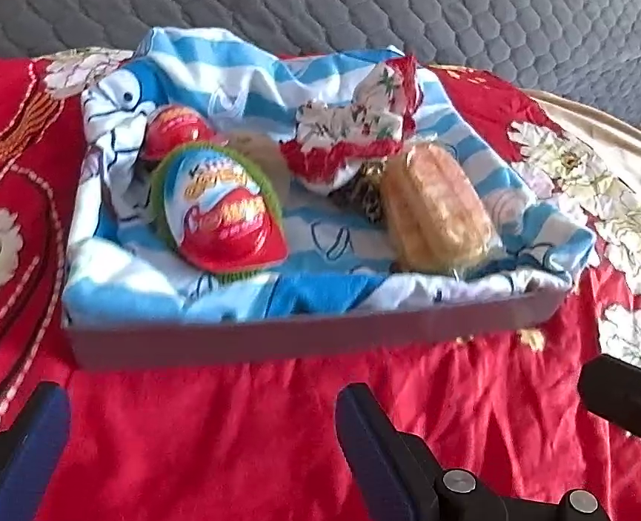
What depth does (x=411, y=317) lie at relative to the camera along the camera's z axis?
23.2 centimetres

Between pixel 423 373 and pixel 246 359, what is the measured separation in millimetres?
98

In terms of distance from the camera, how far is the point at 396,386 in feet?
0.764

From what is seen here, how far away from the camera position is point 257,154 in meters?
0.283

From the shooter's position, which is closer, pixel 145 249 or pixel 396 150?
pixel 145 249

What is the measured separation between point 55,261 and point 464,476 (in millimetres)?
238

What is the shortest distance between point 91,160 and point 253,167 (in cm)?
9.3

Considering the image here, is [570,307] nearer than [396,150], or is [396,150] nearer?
[396,150]

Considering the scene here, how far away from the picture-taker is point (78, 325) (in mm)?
176

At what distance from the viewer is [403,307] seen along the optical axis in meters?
0.226

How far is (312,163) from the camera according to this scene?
10.94 inches

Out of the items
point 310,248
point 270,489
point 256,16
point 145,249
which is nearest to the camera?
point 270,489

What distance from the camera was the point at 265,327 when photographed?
0.206 meters

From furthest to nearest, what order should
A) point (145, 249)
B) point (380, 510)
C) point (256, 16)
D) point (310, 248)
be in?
point (256, 16) → point (310, 248) → point (145, 249) → point (380, 510)

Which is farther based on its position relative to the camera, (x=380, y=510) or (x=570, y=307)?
(x=570, y=307)

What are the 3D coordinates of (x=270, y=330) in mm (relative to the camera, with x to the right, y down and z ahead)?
(-23, 32, 209)

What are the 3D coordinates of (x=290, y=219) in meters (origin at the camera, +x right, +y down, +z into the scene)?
(-0.018, -0.025, 0.286)

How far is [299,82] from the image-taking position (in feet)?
1.126

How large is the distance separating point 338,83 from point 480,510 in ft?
1.093

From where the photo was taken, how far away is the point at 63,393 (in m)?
0.099

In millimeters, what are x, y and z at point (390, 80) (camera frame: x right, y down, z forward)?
(49, -113, 275)

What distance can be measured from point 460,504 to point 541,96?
85.5cm
